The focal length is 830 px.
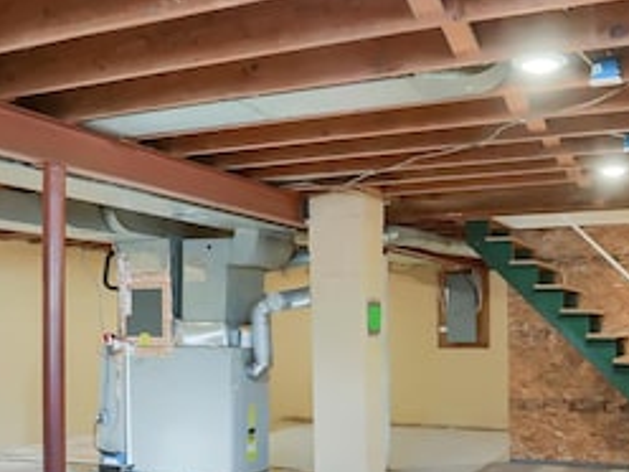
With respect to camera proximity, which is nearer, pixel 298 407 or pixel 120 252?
pixel 120 252

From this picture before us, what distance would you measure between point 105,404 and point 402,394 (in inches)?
177

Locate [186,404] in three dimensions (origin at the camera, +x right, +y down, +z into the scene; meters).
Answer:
(-0.95, 1.27, 6.14)

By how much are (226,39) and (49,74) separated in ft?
2.68

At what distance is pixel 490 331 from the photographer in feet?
32.3

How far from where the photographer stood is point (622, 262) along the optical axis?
7152mm

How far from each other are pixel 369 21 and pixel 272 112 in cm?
94

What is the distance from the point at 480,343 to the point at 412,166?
5.43 m

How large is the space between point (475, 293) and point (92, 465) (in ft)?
15.8

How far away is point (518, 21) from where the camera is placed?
9.59ft

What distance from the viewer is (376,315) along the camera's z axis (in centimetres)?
575

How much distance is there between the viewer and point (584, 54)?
10.3ft

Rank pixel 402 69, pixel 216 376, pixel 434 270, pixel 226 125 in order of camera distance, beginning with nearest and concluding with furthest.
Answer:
pixel 402 69
pixel 226 125
pixel 216 376
pixel 434 270

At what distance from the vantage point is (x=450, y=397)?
9880mm

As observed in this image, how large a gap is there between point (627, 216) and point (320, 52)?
368cm

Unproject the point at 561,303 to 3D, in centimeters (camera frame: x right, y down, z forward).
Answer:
(196, 54, 645)

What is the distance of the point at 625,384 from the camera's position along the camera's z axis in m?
6.04

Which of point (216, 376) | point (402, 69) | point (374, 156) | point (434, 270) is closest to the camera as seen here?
point (402, 69)

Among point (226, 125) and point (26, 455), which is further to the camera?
point (26, 455)

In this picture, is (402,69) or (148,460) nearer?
(402,69)

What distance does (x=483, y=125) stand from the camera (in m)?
3.97

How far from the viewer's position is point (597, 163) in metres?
4.78

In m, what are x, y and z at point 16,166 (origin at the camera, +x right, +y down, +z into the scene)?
(-1.36, -0.30, 3.96)
